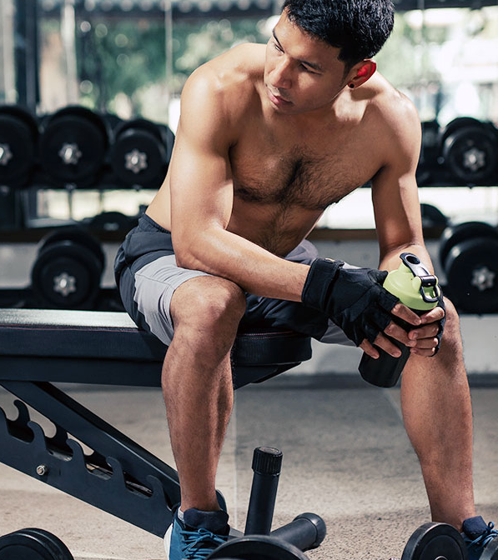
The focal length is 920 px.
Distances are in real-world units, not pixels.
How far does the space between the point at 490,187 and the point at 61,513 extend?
7.27ft

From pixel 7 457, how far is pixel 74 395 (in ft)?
6.48

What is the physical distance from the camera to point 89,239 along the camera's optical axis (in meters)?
3.67

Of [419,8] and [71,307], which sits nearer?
[71,307]

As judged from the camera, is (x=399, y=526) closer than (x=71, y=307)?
Yes

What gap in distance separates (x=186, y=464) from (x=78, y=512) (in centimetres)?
80

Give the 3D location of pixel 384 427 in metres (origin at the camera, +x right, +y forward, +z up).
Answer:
(0.46, 3.15, -0.50)

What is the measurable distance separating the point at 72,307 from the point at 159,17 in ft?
5.15

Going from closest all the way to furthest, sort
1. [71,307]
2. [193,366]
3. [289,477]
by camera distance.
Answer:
[193,366] < [289,477] < [71,307]

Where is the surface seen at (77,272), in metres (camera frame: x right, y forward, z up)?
(-0.65, 3.50, 0.03)

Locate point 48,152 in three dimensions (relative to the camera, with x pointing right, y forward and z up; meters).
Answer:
(-0.76, 3.48, 0.48)

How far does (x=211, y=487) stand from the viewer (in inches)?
61.9

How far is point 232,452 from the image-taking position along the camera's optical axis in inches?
111

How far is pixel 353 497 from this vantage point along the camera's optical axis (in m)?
2.36

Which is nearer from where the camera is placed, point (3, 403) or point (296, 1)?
point (296, 1)

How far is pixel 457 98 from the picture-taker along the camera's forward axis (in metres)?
4.29

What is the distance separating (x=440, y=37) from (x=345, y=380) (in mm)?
1642

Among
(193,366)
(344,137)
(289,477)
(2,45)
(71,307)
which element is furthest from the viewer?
(2,45)

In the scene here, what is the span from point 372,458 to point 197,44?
2352mm

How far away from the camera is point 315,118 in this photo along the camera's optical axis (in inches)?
72.0

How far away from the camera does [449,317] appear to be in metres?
1.67

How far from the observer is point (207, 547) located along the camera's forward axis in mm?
1522

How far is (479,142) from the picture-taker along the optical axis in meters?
3.60
